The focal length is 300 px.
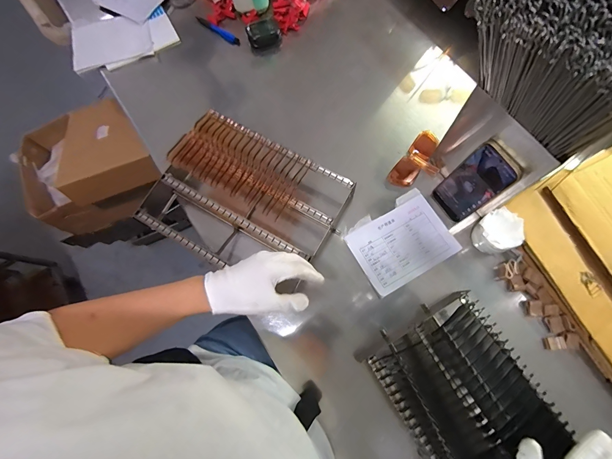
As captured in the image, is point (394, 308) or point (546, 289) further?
point (394, 308)

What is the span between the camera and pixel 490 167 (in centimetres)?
44.7

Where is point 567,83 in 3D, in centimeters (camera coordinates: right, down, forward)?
(26.9, -15.0, 30.2)

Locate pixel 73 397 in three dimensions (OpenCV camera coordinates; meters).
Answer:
(-0.159, 0.115, 0.215)

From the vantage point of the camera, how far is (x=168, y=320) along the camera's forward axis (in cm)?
40.1

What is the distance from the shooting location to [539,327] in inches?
19.56

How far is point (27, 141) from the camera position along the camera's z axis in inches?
38.85

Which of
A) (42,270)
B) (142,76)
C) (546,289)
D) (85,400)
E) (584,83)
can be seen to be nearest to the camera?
(85,400)

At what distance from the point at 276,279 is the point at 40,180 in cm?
104.3

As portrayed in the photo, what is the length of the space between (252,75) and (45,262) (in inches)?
45.41

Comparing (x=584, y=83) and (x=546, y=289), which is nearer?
(x=584, y=83)

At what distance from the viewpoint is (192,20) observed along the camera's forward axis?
27.99 inches

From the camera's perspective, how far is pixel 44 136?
0.99m

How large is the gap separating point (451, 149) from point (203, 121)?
0.45 m

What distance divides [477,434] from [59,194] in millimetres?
1283

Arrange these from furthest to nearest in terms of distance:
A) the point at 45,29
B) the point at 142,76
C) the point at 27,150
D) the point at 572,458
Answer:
the point at 27,150 → the point at 45,29 → the point at 142,76 → the point at 572,458

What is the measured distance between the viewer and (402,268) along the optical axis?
531mm

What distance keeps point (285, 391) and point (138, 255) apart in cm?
127.3

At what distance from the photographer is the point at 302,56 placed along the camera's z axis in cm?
70.3

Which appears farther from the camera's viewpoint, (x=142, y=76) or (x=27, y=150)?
(x=27, y=150)

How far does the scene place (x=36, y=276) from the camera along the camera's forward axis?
4.191ft

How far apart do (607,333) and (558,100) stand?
393 mm

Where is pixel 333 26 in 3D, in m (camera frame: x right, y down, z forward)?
(0.067, -0.488, 0.735)
